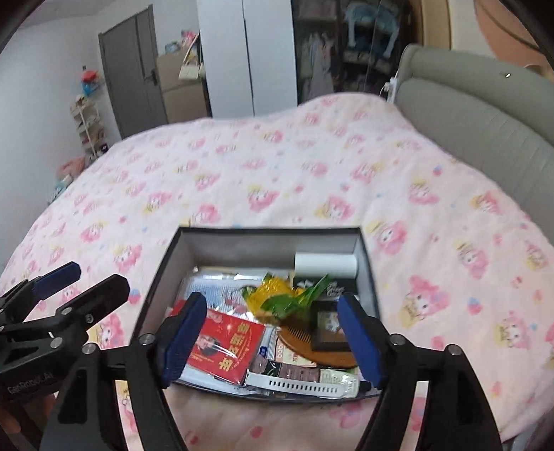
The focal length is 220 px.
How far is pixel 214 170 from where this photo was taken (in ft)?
2.21

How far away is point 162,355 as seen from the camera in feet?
0.20

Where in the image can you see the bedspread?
(274, 171)

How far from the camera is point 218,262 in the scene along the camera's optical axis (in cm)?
38.0

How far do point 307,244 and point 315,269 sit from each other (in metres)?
0.04

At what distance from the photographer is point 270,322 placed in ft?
0.86

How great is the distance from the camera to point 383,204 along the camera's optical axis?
472 mm

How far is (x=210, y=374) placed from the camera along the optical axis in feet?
0.67

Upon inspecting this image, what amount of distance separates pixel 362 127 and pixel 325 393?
872 millimetres

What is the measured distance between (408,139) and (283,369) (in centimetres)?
70.6

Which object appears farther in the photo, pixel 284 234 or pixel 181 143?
pixel 181 143

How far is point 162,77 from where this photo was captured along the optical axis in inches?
59.69

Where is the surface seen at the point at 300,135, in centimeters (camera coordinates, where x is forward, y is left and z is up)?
(84.7, -9.8, 37.0)

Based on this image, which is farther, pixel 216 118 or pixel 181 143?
pixel 216 118

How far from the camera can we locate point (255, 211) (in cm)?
51.1

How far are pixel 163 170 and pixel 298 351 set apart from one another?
0.74 metres

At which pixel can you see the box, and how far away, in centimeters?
(161,278), 28.0 centimeters

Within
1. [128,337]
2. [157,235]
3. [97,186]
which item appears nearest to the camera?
[128,337]

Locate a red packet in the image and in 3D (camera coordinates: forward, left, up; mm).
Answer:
(228,344), at (235, 59, -144)

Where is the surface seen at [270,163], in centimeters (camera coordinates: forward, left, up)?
(69.7, 2.0, 20.3)
